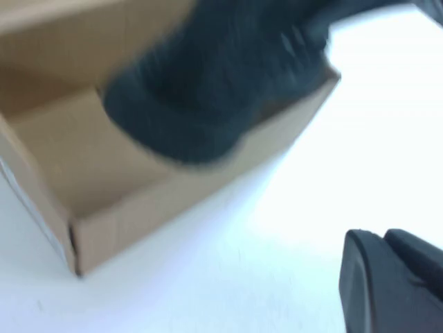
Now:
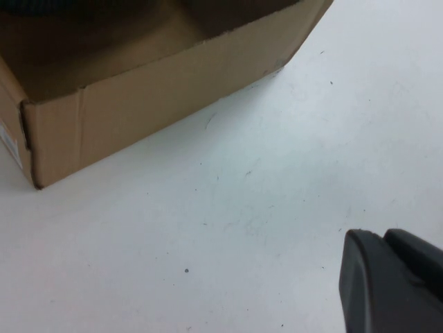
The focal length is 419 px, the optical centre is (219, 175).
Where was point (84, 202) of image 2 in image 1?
[119, 286]
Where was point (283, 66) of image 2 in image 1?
[292, 141]
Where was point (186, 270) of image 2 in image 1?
out of view
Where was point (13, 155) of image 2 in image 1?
[58, 248]
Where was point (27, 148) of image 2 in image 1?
[72, 250]
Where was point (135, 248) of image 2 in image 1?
[166, 327]
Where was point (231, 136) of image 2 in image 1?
[248, 212]
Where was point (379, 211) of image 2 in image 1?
hidden
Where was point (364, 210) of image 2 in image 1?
hidden
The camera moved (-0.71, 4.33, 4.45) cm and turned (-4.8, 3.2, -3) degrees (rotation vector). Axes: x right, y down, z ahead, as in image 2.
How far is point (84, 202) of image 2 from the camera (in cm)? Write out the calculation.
Match in image 1: (119, 286)
Lens distortion: small
Without the rotation = (119, 286) rotated by (4.8, -3.2, 3) degrees = (91, 245)
Shift in y = 245 - 202 = 43 px
Pixels from centre = 245 - 175 = 70 px
Depth = (focal length * move down - pixels from centre * move ahead) / shift = (419 * 4.33 - 70 * 4.45) / 43 = (1814.27 - 311.5) / 43 = 1502.77 / 43 = 34.9 cm
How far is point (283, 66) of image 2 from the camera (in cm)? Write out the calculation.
Match in image 1: (292, 141)
Lens distortion: small
Without the rotation = (292, 141) rotated by (4.8, -3.2, 3) degrees = (271, 109)
Shift in y = 109 - 66 = 43 px
Pixels from centre = 109 - 175 = -66 px
Depth = (focal length * move down - pixels from centre * move ahead) / shift = (419 * 4.33 - (-66) * 4.45) / 43 = (1814.27 - (-293.7)) / 43 = 2107.97 / 43 = 49.0 cm
